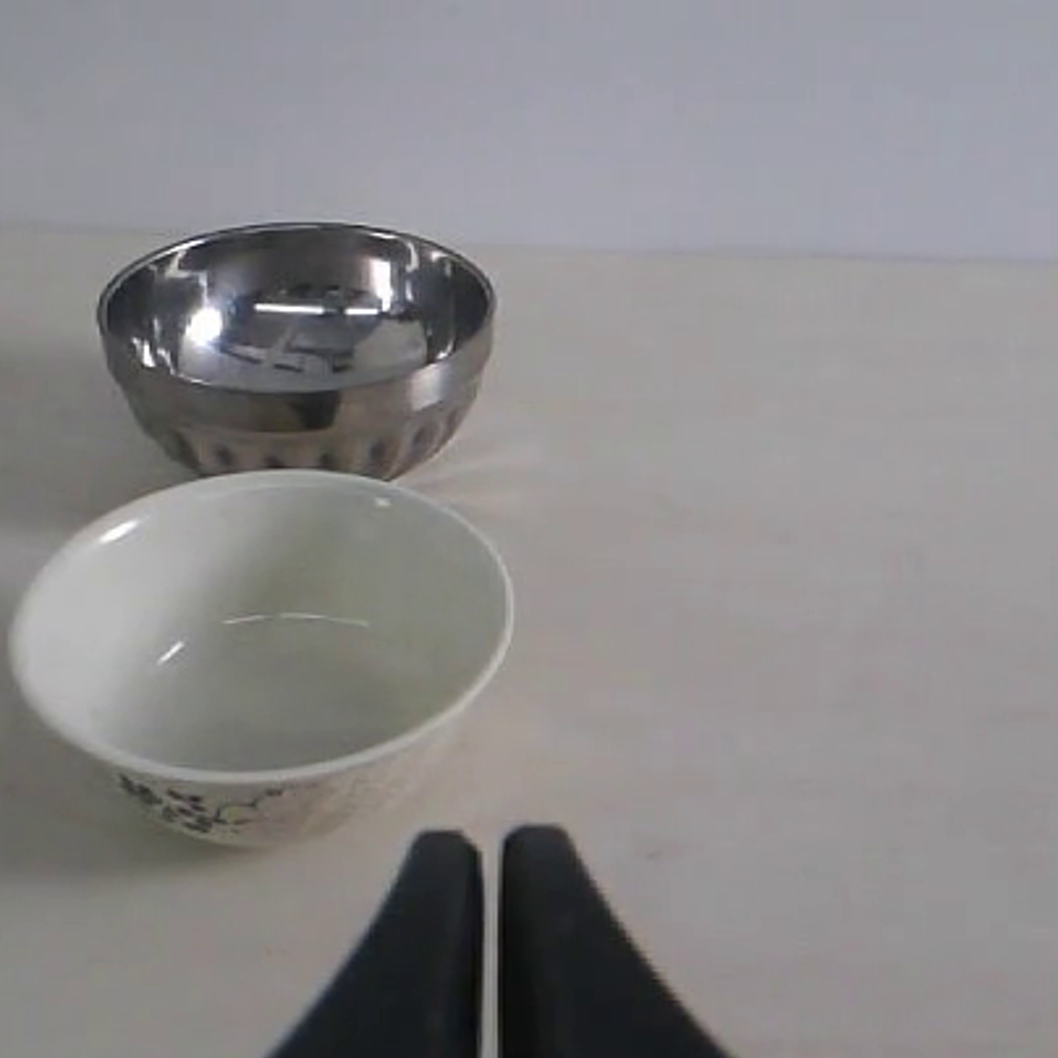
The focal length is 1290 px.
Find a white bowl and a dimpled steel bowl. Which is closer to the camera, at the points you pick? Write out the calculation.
White bowl: pixel (257, 640), depth: about 39.3 cm
Dimpled steel bowl: pixel (323, 346), depth: about 49.0 cm
Depths: 39.3 < 49.0
Closer: white bowl
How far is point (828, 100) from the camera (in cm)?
61.9
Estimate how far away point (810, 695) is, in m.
0.397
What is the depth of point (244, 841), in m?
0.321
